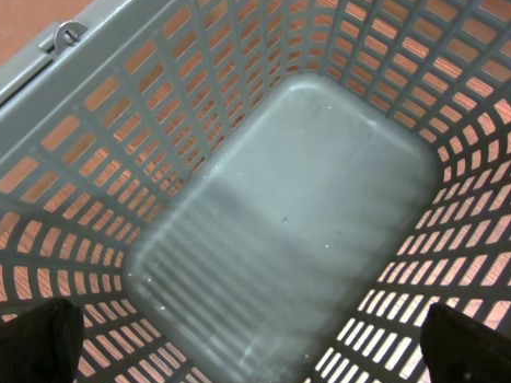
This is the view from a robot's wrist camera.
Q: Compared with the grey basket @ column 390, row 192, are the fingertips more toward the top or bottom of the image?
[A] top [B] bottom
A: B
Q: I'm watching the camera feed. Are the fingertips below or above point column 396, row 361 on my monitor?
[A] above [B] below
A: A
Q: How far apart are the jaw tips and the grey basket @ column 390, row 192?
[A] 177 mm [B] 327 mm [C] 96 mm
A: B
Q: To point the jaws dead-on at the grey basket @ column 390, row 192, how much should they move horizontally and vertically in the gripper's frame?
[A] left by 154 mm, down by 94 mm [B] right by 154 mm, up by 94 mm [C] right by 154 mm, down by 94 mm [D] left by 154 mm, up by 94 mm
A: C
